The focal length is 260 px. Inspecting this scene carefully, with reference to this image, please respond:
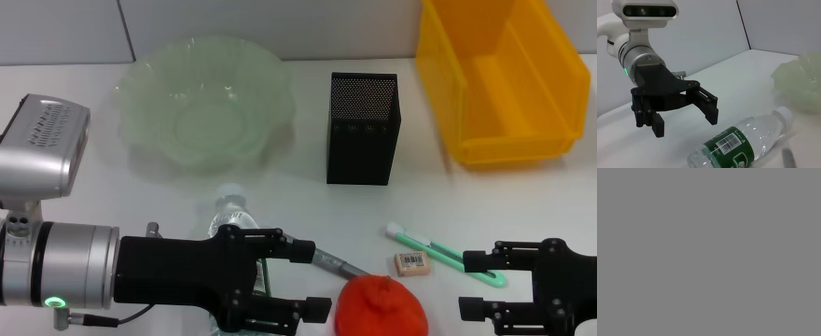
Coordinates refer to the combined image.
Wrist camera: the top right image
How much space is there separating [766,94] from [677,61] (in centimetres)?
41.5

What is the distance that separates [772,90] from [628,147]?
1.158 feet

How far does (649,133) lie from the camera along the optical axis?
61.9 centimetres

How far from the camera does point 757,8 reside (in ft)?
2.79

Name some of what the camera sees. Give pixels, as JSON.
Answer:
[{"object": "clear bottle", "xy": [739, 144]}]

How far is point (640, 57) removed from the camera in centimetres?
38.9

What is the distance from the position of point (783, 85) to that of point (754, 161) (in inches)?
7.80

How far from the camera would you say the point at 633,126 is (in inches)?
27.01

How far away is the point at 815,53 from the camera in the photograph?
59.3 centimetres

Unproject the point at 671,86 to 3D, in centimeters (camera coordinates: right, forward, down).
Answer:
(-4.8, 33.7, 0.3)

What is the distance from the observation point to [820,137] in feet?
1.35

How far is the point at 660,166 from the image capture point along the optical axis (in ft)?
1.56

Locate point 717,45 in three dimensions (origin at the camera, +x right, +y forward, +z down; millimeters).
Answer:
(33, 966, -144)

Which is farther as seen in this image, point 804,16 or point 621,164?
point 804,16

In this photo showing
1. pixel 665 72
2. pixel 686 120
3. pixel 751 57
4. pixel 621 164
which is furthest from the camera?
pixel 751 57

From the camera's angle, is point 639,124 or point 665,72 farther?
point 665,72

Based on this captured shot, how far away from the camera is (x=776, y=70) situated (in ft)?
1.82

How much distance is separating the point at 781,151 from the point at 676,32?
1.998ft
